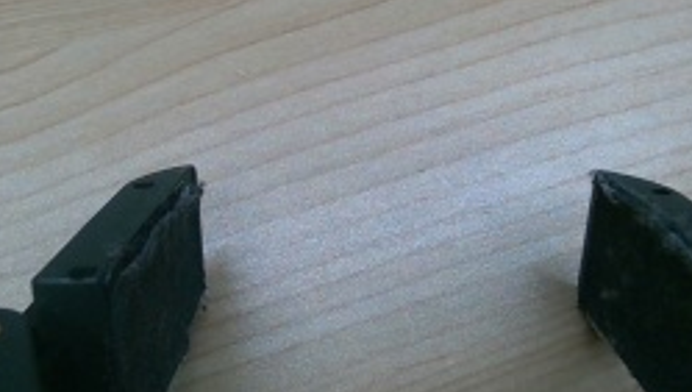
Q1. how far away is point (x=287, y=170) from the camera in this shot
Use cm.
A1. 12.2 cm

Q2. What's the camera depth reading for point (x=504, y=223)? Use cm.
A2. 12.0 cm

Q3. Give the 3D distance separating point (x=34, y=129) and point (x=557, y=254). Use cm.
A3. 10.9 cm

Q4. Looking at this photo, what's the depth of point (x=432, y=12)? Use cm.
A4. 14.3 cm

